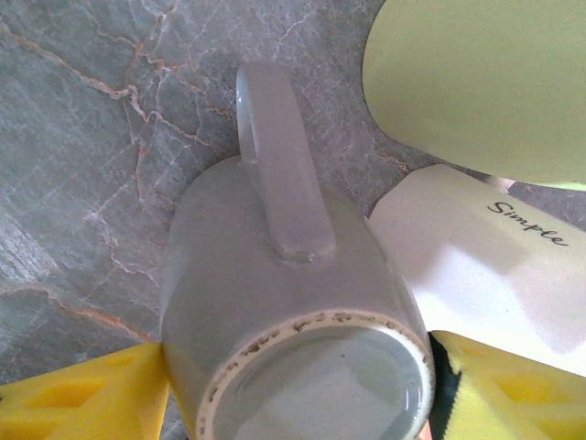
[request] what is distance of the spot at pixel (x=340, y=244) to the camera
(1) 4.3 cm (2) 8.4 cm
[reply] (2) 8.4 cm
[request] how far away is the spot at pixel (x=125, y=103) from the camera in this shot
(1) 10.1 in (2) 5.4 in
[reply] (2) 5.4 in
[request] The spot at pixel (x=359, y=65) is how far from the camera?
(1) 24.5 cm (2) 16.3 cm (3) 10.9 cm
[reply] (2) 16.3 cm
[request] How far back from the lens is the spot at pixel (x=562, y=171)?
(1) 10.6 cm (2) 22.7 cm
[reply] (1) 10.6 cm
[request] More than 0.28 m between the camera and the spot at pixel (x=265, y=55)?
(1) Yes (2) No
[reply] (2) No
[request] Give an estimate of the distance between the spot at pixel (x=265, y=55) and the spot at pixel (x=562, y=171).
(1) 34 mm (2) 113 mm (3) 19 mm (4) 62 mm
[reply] (2) 113 mm
